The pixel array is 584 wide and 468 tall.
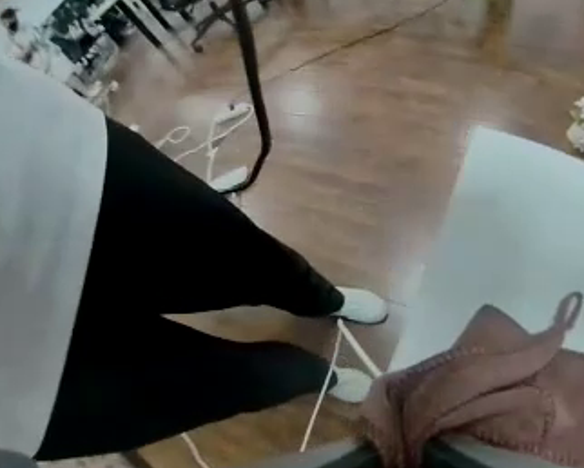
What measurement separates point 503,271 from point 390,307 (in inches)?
31.87

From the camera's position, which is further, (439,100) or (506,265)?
(439,100)

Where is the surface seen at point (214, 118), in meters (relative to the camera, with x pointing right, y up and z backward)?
(-0.457, 0.650, -1.666)

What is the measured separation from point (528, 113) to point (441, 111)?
1.281 ft

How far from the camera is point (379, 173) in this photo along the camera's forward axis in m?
1.069

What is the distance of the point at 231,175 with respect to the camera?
1.405 meters

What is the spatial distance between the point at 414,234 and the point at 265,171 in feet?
2.425

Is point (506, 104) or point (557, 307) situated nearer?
point (557, 307)

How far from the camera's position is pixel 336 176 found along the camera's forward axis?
1.151m

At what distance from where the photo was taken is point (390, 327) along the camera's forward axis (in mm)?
842

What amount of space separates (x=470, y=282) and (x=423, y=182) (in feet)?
3.155

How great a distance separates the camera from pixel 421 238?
35.40 inches

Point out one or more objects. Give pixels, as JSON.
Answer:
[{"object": "pink cloth", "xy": [508, 390]}]

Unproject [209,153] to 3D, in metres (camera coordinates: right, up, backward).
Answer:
(-0.443, 0.425, -1.567)

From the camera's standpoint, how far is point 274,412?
3.039 feet

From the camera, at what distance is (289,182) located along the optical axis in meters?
1.248

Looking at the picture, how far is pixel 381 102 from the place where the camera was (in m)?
1.204
